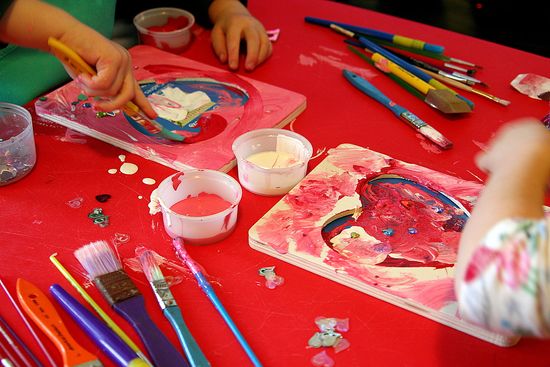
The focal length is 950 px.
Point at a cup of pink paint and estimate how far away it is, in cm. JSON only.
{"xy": [199, 205], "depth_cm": 81.6}
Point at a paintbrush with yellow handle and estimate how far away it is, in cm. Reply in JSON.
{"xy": [129, 106], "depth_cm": 87.4}
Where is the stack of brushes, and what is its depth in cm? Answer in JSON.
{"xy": [415, 65], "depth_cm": 103.3}
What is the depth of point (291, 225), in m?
0.79
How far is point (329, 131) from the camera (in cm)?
92.2
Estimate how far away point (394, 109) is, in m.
0.95
